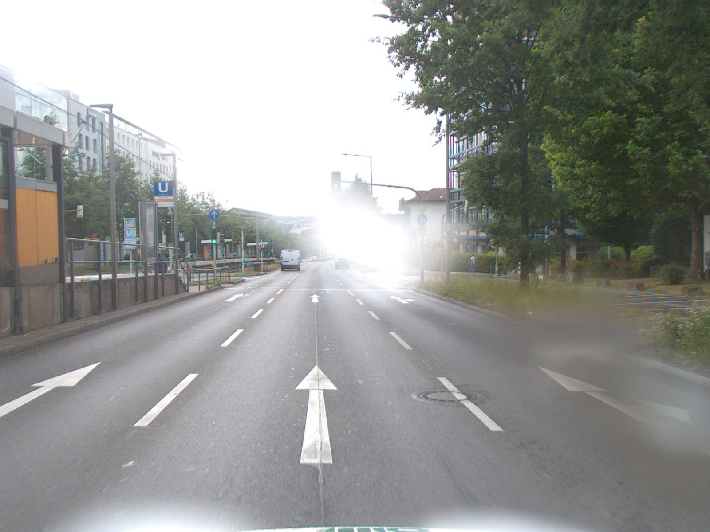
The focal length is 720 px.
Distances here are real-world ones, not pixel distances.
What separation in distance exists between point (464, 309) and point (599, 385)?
12.7m

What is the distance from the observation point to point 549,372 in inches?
390

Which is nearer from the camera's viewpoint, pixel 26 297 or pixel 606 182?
pixel 26 297

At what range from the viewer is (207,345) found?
12143mm

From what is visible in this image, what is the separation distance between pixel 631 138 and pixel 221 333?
1666 centimetres

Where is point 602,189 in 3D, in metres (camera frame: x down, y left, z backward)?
(-2.70, -9.16, -26.82)

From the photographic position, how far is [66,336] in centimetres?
1294

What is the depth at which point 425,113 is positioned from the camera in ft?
74.5

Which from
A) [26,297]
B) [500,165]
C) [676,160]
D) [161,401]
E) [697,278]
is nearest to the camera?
[161,401]

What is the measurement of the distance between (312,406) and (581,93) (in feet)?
51.0

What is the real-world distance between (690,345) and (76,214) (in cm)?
7311

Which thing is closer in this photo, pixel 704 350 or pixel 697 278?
pixel 704 350

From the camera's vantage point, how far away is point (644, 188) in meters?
26.3

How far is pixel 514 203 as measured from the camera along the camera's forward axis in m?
21.4

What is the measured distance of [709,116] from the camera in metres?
11.2

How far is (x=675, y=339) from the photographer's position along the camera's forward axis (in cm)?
1111

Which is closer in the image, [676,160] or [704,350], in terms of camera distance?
[704,350]

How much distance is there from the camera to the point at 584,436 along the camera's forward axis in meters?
6.32

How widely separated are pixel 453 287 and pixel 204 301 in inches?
388

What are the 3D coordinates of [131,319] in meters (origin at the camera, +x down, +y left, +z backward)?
(1.19, 5.23, -16.59)

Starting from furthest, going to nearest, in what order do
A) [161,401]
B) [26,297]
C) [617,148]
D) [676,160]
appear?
[617,148] → [676,160] → [26,297] → [161,401]

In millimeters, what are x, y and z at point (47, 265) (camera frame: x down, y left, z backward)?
(-5, 5970, -13739)

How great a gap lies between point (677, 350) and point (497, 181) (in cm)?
1204
